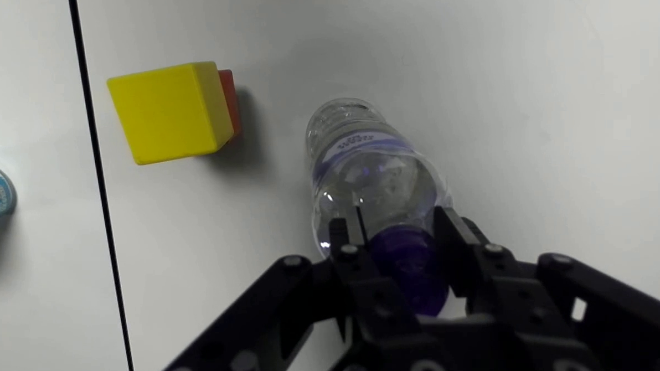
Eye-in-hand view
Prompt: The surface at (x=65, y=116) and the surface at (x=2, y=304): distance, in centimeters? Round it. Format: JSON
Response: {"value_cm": 24}

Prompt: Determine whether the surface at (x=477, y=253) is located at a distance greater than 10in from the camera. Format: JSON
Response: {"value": false}

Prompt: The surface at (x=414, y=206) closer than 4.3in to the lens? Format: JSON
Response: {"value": false}

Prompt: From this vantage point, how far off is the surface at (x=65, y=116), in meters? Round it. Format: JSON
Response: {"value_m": 0.35}

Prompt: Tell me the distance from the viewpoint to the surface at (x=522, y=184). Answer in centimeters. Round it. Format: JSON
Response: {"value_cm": 39}

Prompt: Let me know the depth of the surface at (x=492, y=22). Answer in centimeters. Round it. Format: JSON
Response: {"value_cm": 34}

